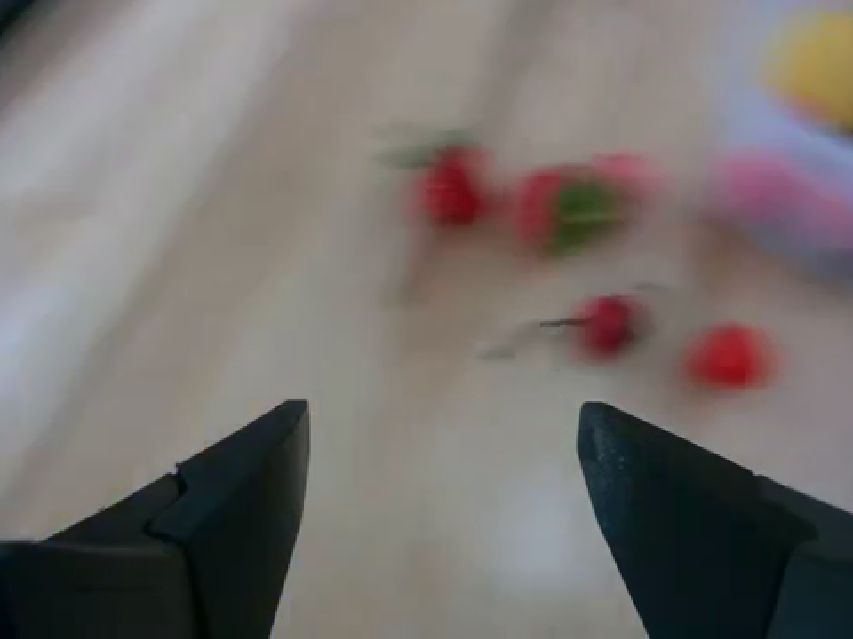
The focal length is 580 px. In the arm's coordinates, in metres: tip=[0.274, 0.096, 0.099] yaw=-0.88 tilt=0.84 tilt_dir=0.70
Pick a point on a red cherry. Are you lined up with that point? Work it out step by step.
Red cherry: pixel (727, 362)
Where the gripper would land, going straight down: (428, 514)
Error right in the image ≈ 0.105 m
Error up in the image ≈ 0.047 m
Image right, in the arm's axes = (cos(yaw), sin(yaw)) = (cos(-0.88), sin(-0.88)) = (0.637, -0.771)
Image up, in the arm's axes = (-sin(yaw), cos(yaw)) = (0.771, 0.637)
Move = error right · image right + error up · image up = 0.105 · (0.637, -0.771) + 0.047 · (0.771, 0.637) = (0.103, -0.051) m
Goal = tip + move = (0.274, 0.096) + (0.103, -0.051) = (0.377, 0.045) m
Distance to move = √(0.103² + (-0.051)²) = 0.115 m
Lined up (within 0.02 m)? 0.115 ≥ 0.02, so no
